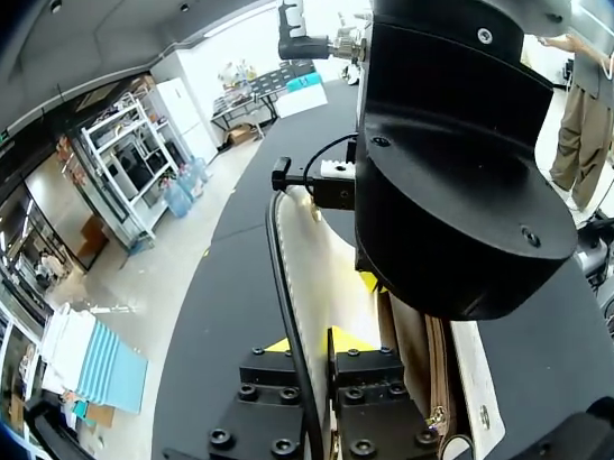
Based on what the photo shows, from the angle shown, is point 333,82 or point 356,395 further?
point 333,82

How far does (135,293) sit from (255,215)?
2544 millimetres

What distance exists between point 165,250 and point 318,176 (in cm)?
301.0

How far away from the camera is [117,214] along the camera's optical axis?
2.47 metres

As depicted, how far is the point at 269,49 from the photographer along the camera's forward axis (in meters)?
4.23

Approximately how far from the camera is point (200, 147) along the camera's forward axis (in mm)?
4462

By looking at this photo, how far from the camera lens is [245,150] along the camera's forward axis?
4.35 m

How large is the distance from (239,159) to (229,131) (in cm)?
156.5

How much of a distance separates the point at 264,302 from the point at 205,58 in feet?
20.58

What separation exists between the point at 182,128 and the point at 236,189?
14.491 feet

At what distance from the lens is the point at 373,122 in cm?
7.7

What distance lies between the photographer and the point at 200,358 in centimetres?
32.0

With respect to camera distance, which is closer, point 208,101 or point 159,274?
point 159,274

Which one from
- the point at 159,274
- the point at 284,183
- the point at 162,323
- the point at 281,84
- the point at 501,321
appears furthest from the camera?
the point at 281,84

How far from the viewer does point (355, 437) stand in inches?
1.79

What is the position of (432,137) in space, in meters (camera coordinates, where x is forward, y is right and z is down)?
(0.073, 0.045, -0.034)

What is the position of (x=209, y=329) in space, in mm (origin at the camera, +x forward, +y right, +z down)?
(362, -171, 169)

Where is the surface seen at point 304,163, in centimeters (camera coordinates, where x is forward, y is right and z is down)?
(71.6, -0.8, -20.6)

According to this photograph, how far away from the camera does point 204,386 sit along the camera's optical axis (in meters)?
0.28

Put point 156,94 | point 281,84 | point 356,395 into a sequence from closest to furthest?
1. point 356,395
2. point 156,94
3. point 281,84

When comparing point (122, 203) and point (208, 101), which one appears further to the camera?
point (208, 101)

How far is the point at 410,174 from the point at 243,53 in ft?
19.96

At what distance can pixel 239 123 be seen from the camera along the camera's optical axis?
4.98 metres
